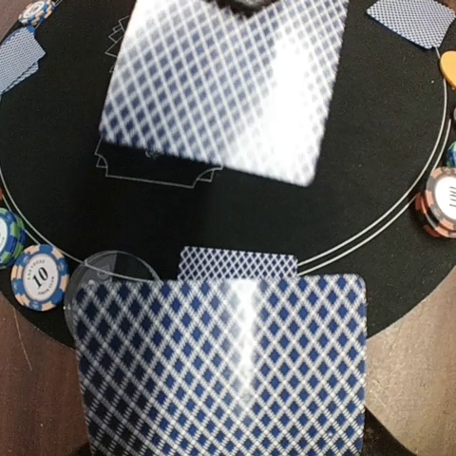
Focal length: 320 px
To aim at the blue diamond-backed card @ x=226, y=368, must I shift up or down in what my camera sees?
up
